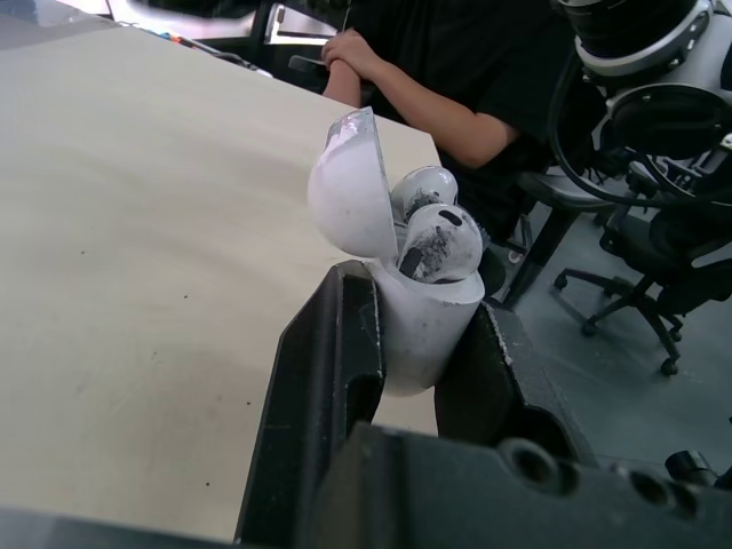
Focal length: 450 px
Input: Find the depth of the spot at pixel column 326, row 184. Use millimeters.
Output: 73 mm.
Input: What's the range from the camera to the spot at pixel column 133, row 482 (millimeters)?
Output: 129 mm.
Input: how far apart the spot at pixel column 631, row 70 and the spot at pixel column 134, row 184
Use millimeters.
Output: 291 mm.
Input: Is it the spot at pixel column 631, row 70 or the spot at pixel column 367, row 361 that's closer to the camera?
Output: The spot at pixel column 367, row 361.
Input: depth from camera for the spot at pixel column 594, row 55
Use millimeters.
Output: 260 mm.
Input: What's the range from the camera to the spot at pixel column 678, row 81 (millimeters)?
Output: 237 mm.
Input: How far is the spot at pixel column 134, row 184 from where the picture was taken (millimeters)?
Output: 263 mm.
